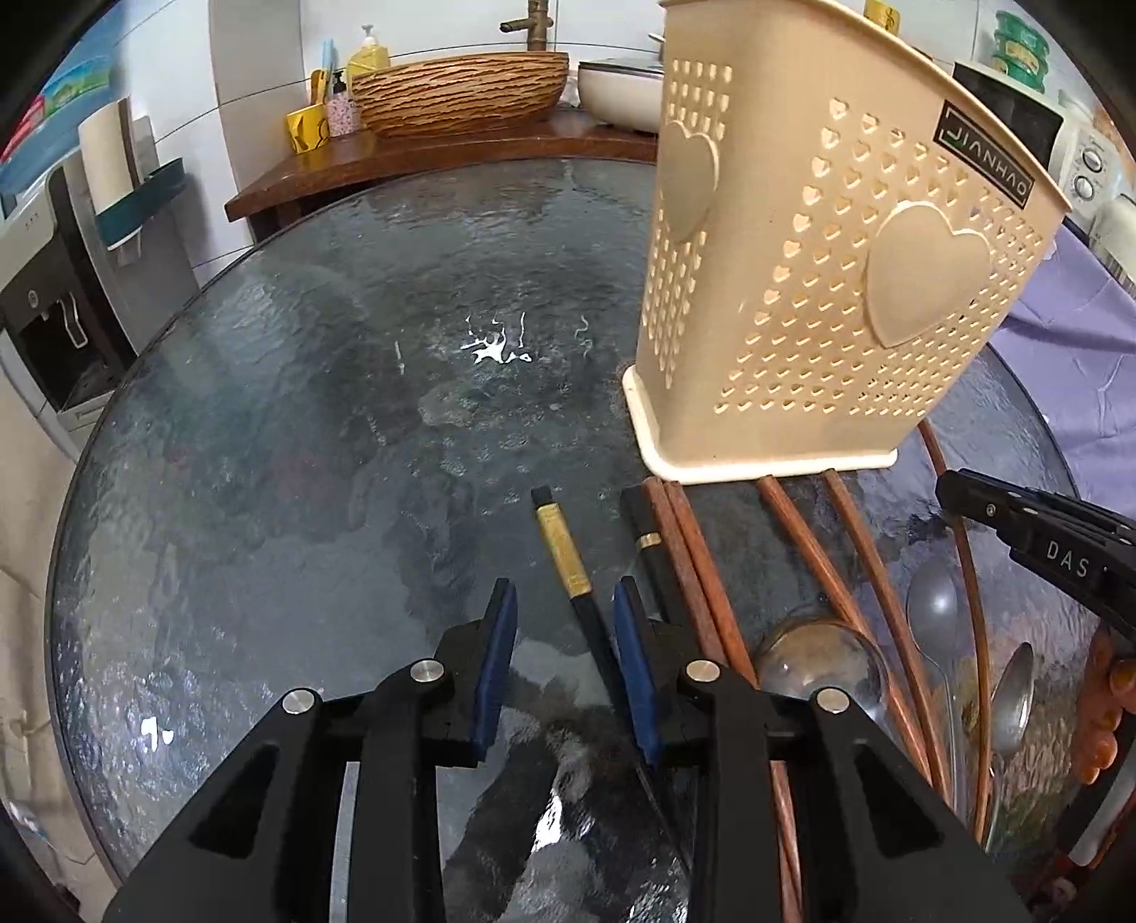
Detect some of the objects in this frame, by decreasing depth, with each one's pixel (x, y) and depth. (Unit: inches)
- brown wooden chopstick: [673, 506], 5.8 in
- black chopstick: [655, 559], 5.5 in
- black chopstick: [569, 564], 5.5 in
- brown wooden chopstick: [816, 559], 5.4 in
- brown wooden chopstick: [701, 619], 4.9 in
- metal spoon: [805, 659], 4.5 in

